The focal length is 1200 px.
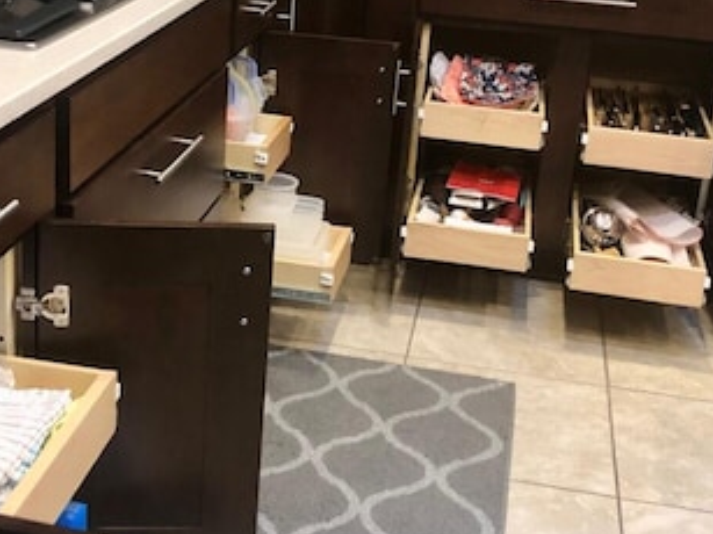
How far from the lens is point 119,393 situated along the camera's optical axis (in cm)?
145

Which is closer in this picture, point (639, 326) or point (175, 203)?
point (175, 203)

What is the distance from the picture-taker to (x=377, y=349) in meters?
2.57

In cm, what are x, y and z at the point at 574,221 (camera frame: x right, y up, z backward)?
(50, 11, -276)

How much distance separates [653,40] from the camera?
2.66 metres

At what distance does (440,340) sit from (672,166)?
628mm

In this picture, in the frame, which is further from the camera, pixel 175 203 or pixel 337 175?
pixel 337 175

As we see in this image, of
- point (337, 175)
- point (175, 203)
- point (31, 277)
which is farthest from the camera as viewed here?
point (337, 175)

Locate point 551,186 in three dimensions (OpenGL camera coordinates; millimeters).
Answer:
(452, 188, -2795)

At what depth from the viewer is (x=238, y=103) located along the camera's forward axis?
89.7 inches

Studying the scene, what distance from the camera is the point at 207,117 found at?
2.06 metres

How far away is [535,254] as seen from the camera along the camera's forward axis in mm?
2910

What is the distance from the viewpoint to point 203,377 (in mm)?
1475

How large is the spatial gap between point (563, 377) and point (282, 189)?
704 millimetres

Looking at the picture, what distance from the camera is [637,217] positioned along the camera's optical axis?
2748 millimetres

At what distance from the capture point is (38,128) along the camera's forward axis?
133cm

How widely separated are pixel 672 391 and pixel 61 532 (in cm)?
181

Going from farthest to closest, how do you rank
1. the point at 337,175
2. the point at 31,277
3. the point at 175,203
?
the point at 337,175
the point at 175,203
the point at 31,277

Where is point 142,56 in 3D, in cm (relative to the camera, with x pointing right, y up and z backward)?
(-30, 29, -164)

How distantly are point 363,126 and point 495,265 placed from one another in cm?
46

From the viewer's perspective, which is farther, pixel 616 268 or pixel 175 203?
pixel 616 268

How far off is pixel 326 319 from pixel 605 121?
0.79m

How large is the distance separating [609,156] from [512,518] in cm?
94
